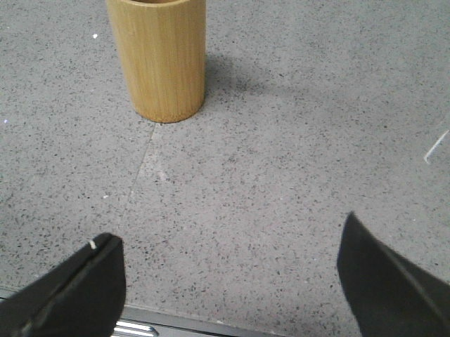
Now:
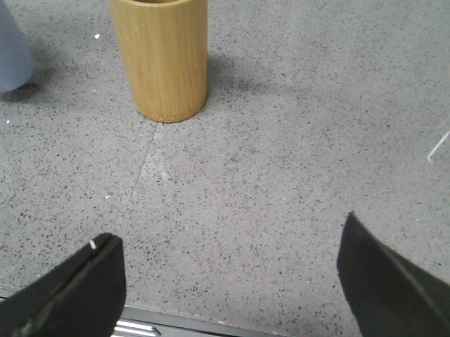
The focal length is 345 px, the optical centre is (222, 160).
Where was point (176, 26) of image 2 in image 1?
[175, 26]
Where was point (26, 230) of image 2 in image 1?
[24, 230]
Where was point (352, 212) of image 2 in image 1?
[352, 212]
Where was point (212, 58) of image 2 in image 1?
[210, 58]
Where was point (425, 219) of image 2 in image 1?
[421, 219]
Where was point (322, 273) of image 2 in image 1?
[320, 273]
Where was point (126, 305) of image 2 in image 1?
[125, 305]
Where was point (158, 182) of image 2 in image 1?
[156, 182]
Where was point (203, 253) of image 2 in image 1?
[201, 252]
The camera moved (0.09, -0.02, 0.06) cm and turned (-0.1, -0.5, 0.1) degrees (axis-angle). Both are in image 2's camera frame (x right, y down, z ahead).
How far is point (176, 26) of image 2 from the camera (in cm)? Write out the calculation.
Match in image 1: (175, 26)
Lens distortion: small
With the camera's turn undone = (175, 26) rotated by (0.1, 0.5, -0.1) degrees = (178, 26)
Disparity in x = 178 - 176 = 2 px, too small to triangulate
Depth: about 26.6 cm
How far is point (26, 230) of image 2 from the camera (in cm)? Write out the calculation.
Match in image 1: (24, 230)
Lens distortion: small
With the camera's turn undone = (24, 230) rotated by (0.1, 0.5, -0.1) degrees = (28, 229)
Disparity in x = 28 - 26 = 2 px, too small to triangulate
Depth: about 28.9 cm
